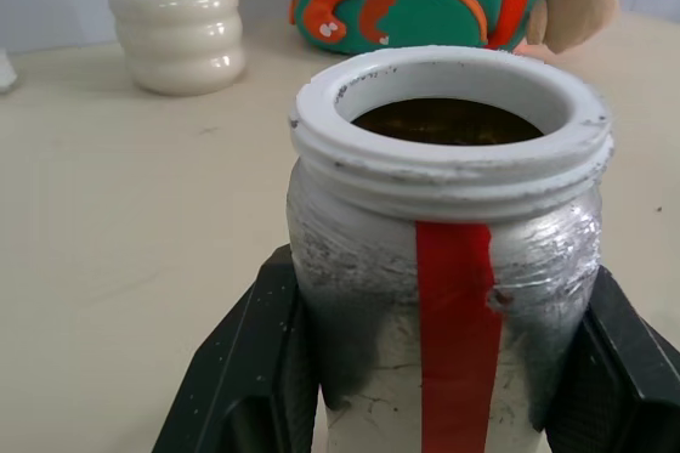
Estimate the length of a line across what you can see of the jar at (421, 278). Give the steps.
Physical size ~ 4.1 cm
Edges: (298, 278), (593, 278)
Apparent size = 593 - 298 = 295 px
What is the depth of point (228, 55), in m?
0.413
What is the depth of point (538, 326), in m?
0.061
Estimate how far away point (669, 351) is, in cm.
6.3
